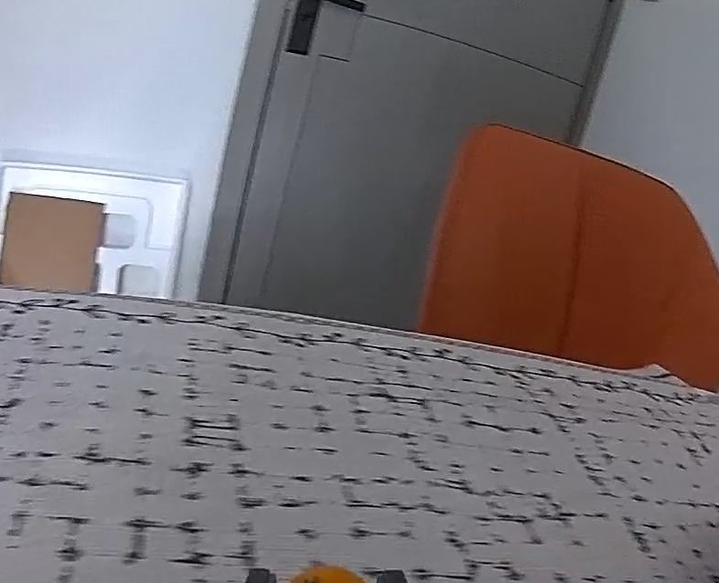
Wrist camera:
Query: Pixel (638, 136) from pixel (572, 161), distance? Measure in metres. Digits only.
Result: 0.841
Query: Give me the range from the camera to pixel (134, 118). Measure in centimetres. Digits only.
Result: 150.2
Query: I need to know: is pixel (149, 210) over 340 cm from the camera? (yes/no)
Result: no
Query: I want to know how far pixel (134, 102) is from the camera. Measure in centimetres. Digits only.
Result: 148.9
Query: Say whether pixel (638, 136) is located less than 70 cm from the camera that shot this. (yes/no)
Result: no
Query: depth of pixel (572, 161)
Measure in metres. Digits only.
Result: 0.814
